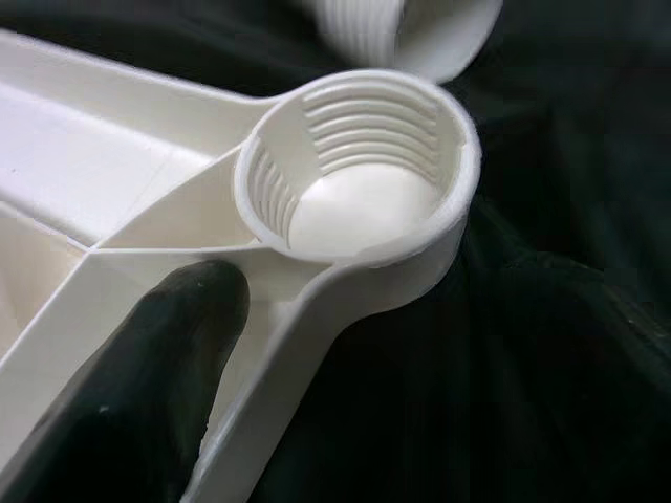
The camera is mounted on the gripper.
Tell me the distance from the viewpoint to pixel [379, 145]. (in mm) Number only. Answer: 123
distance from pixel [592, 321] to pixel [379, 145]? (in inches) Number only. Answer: 3.0
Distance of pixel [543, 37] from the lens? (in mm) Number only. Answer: 144
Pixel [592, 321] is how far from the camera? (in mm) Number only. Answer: 66
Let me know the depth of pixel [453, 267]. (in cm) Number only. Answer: 11.3
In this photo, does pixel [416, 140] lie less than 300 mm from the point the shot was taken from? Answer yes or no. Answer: Yes
